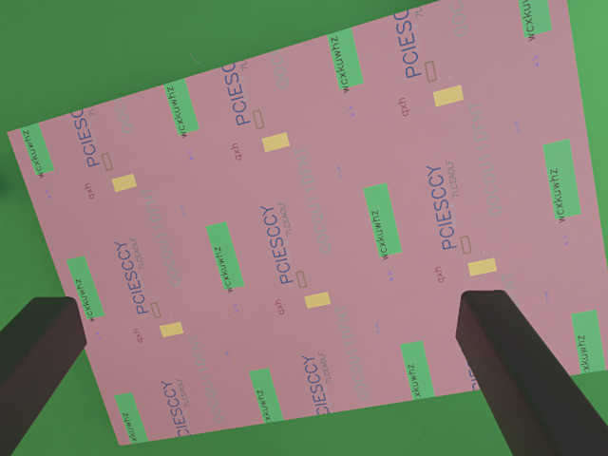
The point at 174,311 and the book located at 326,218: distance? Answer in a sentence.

It's about 81 mm.

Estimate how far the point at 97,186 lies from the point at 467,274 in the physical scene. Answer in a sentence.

That's roughly 161 mm.

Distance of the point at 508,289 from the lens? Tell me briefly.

185 mm.

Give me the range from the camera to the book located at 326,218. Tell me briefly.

Approximately 189 mm.

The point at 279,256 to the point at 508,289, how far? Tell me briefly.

About 94 mm, straight-line.

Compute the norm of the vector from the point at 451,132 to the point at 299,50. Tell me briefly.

About 67 mm.

